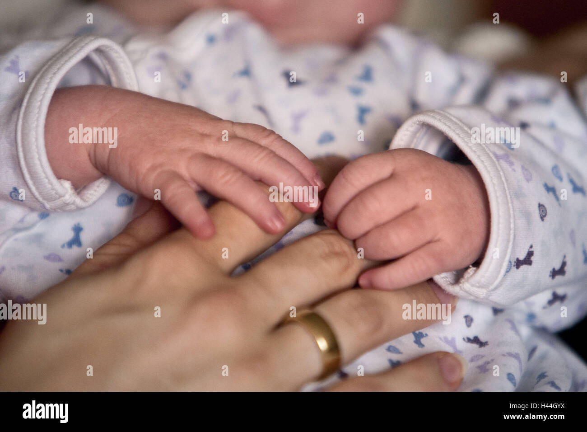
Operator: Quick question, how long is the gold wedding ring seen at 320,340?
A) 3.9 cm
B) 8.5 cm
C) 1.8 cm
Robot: C
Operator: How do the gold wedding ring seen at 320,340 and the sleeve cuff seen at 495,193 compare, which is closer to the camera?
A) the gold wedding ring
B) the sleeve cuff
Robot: A
